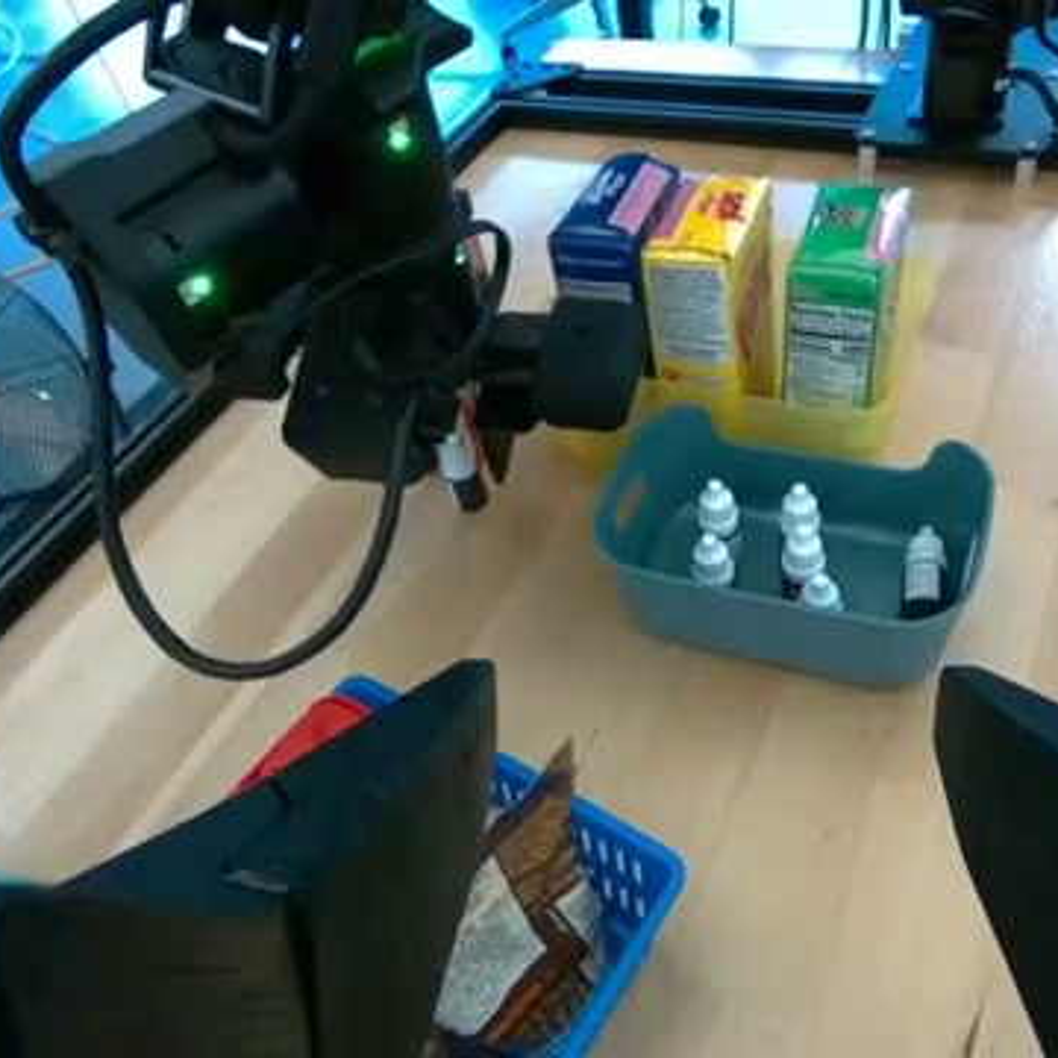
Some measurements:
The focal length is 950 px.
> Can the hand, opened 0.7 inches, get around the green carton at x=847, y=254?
Nope
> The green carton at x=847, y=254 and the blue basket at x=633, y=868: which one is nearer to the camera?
The blue basket
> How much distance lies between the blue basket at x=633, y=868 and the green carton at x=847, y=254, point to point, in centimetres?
25.4 centimetres
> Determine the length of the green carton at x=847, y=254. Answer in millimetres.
96 millimetres
